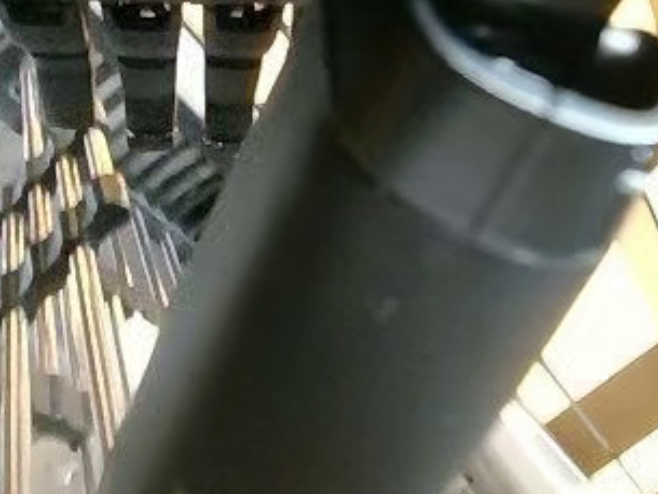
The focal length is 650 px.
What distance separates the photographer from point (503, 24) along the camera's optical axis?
49 mm

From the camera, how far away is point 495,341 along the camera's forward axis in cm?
5.4

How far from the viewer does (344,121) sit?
0.162 ft

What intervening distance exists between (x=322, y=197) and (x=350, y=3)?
0.015 m

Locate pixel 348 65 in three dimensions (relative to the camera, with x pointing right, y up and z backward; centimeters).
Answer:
(0.1, 1.4, -4.9)

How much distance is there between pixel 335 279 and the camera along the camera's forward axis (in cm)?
5.2

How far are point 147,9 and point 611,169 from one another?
0.096 m

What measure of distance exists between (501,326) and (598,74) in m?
0.020

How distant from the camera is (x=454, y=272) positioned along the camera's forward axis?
0.050m

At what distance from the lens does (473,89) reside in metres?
0.046

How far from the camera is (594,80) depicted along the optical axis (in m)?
0.049

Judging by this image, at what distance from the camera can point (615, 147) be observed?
0.049m

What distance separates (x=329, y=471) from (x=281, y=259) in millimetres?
19

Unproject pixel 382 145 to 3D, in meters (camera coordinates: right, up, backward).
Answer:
(0.004, 0.007, -0.048)

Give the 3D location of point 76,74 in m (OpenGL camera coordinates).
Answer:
(-0.057, 0.039, -0.139)

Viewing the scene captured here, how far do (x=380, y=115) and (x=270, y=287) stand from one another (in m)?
0.017

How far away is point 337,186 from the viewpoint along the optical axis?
5.0cm
